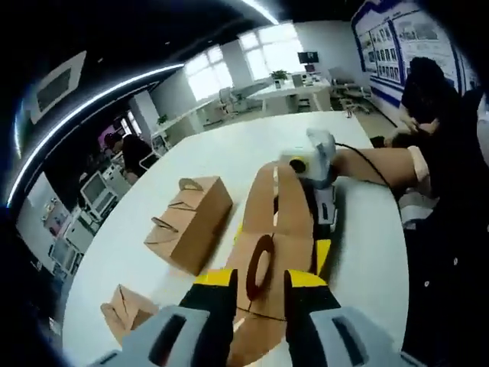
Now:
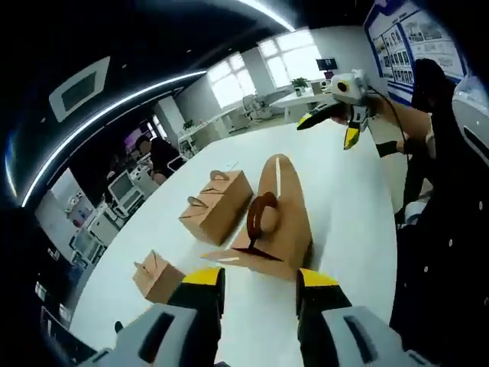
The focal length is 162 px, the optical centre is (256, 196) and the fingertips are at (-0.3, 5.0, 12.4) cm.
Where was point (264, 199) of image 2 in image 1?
[259, 245]
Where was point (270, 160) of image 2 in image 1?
[263, 175]
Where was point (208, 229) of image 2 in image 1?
[181, 259]
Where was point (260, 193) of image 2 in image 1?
[251, 227]
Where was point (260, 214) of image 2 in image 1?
[255, 265]
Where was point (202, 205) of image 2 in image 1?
[171, 228]
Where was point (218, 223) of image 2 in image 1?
[193, 248]
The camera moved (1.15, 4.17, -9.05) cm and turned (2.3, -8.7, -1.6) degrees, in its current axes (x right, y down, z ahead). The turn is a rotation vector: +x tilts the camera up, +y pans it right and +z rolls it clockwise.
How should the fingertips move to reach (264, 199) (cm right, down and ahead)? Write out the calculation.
Same point in image 1: (259, 245)
Lens distortion: small
Corrected for the turn = (259, 245) rotated by (-2.3, 8.7, 1.6) degrees = (283, 253)
Shift in y = 253 - 199 = 54 px
Pixels from centre = 253 - 196 = 57 px
Depth = (focal length * move down - pixels from centre * move ahead) / shift = (162 * 4.17 - 57 * (-9.05)) / 54 = (675.54 - (-515.85)) / 54 = 1191.39 / 54 = 22.1 cm
Right of the camera = (x - centre x) * depth / focal length = (264 - 256) * 22.1 / 162 = 1.1 cm
Down from the camera = (y - centre y) * depth / focal length = (199 - 196) * 22.1 / 162 = 0.4 cm
Offset = (right, down, depth) - fingertips = (1.1, 0.4, 22.1) - (-0.3, 5.0, 12.4) = (1.4, -4.6, 9.7) cm
If I closed now, would that point be between the fingertips? no
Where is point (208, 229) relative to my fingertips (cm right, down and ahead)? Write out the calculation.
Same point in image 1: (181, 259)
Lens distortion: too large to triangulate
Depth by eye ~ 33.2 cm
Right of the camera ~ -10.3 cm
Down from the camera ~ 7.2 cm
Offset = (right, down, depth) - fingertips = (-10.3, 7.2, 33.2) - (-0.3, 5.0, 12.4) = (-10.0, 2.2, 20.8) cm
If I closed now, would that point be between the fingertips? no
